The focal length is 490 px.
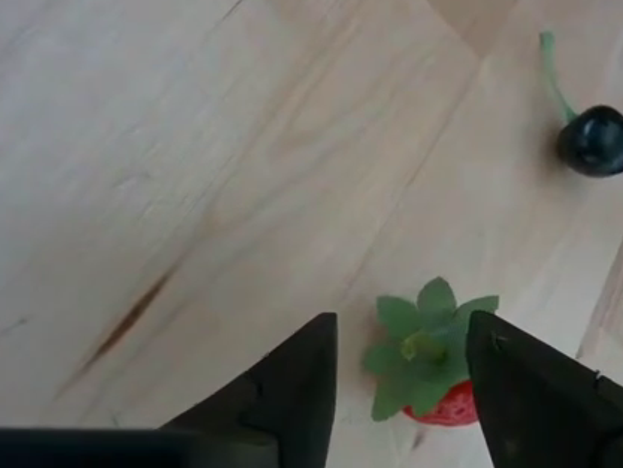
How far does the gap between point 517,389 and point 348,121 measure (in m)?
0.082

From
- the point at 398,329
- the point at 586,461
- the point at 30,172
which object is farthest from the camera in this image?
the point at 398,329

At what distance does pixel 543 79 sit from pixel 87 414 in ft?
0.557

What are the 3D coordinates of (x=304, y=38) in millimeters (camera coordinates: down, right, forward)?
(-51, -2, 127)

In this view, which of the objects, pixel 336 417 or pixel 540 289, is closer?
pixel 336 417

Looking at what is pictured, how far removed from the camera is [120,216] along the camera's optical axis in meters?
0.108

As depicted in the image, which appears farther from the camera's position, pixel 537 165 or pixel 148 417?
pixel 537 165

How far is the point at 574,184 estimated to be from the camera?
0.171 m

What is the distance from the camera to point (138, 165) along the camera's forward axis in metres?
0.110

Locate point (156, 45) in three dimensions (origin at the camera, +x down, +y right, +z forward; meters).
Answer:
(-0.042, -0.035, 0.112)

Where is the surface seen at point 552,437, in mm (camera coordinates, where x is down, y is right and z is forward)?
(29, 35, 66)

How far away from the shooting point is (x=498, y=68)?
0.513 feet

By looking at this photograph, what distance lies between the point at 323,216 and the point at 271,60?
0.135 ft

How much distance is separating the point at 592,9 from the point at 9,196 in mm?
200

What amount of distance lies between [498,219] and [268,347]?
0.334 feet

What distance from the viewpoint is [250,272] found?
119mm

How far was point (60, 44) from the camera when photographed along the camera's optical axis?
10.4 cm

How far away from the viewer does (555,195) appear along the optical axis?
0.167 meters

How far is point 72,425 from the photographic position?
102mm

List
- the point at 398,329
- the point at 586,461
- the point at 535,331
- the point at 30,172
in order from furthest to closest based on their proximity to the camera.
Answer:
the point at 535,331, the point at 398,329, the point at 30,172, the point at 586,461

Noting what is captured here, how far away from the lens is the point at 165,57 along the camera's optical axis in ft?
0.370
